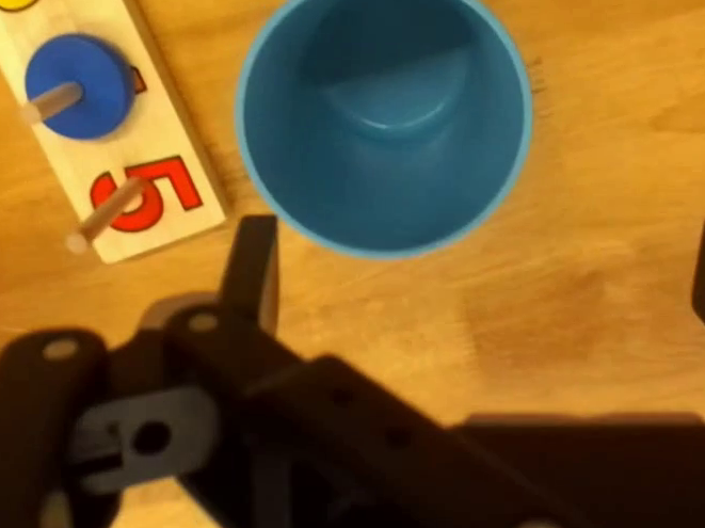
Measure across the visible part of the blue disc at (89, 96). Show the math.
Actual size: about 3.7 cm
Edges: (40, 47), (118, 125)
Size in pixels = sqrt((118 - 40)^2 + (125 - 47)^2) = 110 px
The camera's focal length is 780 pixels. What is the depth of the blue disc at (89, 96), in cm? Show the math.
Depth = focal length * actual size / size in pixels = 780 * 3.7 / 110 = 26.2 cm
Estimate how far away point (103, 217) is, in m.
0.257
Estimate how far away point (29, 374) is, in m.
0.099
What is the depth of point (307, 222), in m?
0.211
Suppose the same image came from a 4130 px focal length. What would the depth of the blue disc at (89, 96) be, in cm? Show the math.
Depth = focal length * actual size / size in pixels = 4130 * 3.7 / 110 = 138.9 cm
